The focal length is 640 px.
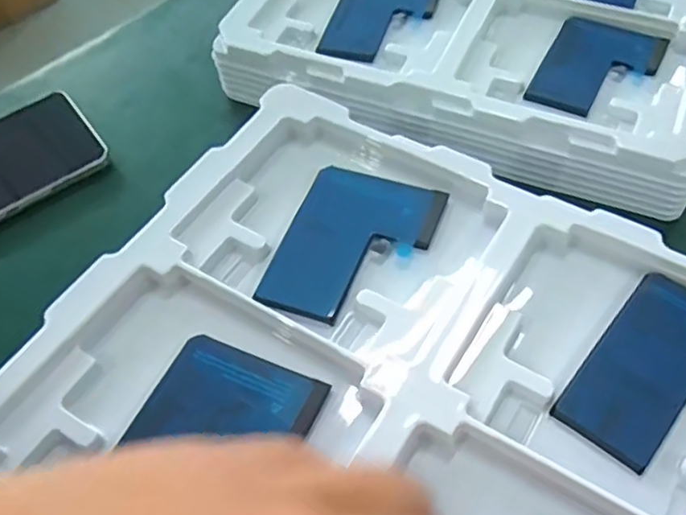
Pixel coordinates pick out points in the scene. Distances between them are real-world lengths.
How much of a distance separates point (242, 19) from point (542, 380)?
0.941ft

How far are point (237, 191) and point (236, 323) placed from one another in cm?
6.4

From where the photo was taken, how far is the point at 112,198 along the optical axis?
0.38 m

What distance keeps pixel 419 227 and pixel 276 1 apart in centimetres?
21.5

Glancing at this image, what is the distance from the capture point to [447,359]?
0.757 ft

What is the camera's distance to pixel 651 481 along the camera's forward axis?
20.9cm

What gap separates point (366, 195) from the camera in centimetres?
28.6

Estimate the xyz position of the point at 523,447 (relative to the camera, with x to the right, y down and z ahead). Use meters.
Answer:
(0.062, 0.065, 0.216)

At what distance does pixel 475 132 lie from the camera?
0.35 metres

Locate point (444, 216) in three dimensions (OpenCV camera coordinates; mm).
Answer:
(44, -18, 279)

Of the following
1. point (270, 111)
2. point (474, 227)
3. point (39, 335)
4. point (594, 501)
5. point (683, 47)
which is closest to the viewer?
point (594, 501)

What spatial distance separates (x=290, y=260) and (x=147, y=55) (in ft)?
0.94

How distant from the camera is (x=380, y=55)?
381 millimetres

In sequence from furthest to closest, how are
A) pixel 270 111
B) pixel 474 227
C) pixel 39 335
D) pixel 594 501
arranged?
pixel 270 111, pixel 474 227, pixel 39 335, pixel 594 501

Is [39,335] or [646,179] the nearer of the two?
[39,335]

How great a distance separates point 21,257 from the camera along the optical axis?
0.36 m

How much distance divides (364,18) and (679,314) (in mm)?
262

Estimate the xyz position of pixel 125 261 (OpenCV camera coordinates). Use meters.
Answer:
(-0.089, 0.002, 0.266)

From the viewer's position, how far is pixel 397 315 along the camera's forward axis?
247 mm

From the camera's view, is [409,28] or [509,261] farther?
[409,28]

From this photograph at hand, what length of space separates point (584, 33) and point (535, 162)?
94mm

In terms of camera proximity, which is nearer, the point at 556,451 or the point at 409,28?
the point at 556,451

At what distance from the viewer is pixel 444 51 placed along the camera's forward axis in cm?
36.8
